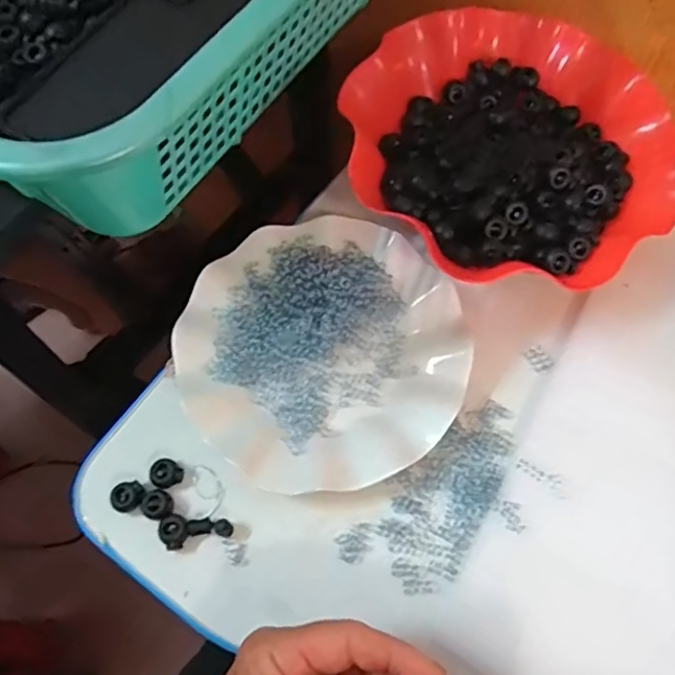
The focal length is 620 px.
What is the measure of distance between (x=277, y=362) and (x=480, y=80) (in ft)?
0.870

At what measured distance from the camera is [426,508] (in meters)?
0.369

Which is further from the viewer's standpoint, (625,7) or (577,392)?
(625,7)

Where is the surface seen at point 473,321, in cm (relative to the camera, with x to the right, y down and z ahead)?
(9.4, -1.1, 42.3)

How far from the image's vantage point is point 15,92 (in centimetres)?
35.0

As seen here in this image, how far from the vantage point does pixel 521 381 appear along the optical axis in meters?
0.407

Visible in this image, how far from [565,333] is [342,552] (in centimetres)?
20.9

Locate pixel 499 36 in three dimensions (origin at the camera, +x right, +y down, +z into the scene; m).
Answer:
(0.122, -0.226, 0.460)

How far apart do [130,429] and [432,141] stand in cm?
29.1

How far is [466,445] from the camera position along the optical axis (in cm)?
38.4

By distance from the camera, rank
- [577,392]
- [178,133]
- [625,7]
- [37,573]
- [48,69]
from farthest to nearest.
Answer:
1. [37,573]
2. [625,7]
3. [577,392]
4. [48,69]
5. [178,133]

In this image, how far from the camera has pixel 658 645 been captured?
34.3cm

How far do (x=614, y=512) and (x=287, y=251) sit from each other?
264mm

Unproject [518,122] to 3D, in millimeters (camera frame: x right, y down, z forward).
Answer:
(133, -158, 452)

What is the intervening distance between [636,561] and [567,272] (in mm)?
177

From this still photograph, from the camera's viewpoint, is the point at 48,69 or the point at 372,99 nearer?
the point at 48,69

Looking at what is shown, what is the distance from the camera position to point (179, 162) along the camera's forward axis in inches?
11.97

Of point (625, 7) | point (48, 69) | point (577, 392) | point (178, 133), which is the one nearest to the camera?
point (178, 133)

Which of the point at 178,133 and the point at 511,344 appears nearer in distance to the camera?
the point at 178,133

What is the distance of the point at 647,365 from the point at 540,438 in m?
0.089

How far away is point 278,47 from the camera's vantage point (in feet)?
1.071

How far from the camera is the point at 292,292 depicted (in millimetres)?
410

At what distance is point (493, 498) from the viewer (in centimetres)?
36.8
